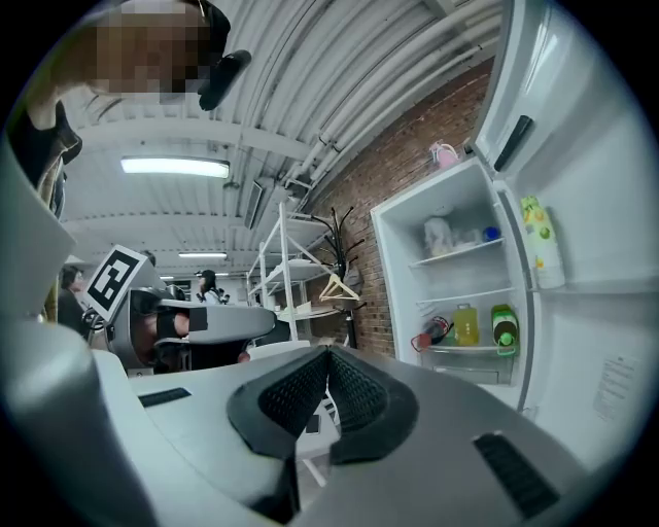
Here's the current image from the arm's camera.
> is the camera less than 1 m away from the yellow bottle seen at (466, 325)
yep
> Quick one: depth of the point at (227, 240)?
3.65 m
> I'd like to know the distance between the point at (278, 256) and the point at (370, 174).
1.85 m
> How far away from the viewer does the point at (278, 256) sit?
2.52 m
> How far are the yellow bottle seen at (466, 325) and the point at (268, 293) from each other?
2.02 m
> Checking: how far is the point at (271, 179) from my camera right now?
2.03 m
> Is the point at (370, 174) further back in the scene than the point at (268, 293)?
nope
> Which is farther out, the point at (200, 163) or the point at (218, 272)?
the point at (218, 272)
